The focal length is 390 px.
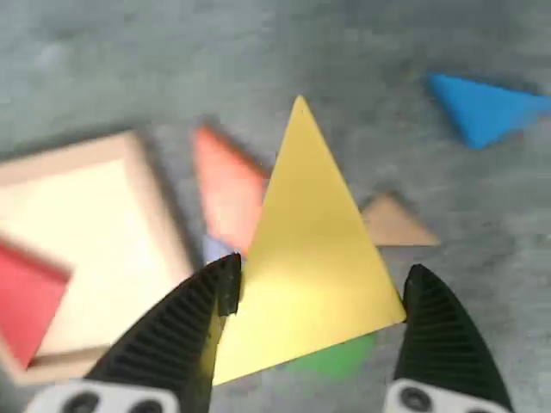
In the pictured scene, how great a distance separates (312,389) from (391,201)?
0.407 feet

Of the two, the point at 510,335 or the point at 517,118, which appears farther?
the point at 510,335

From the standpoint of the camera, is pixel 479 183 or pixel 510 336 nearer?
pixel 479 183

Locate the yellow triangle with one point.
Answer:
(301, 216)

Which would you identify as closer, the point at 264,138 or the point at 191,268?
the point at 264,138

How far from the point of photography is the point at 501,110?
0.150m

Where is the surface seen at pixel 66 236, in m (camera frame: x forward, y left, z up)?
(0.189, 0.098, -0.017)

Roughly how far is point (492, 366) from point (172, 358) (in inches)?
2.65

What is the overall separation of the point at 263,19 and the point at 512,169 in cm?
12.0

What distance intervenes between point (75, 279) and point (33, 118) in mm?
81

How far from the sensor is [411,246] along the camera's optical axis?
0.609 ft

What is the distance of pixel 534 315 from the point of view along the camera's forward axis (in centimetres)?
19.6

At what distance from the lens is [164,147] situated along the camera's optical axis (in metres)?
0.173

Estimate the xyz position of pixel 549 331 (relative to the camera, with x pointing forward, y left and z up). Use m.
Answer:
(0.200, -0.143, -0.067)

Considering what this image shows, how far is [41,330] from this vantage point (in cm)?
20.7

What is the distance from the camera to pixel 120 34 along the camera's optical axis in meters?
0.155

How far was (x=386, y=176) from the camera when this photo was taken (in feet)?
0.563

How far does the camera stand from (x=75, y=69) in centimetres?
16.2
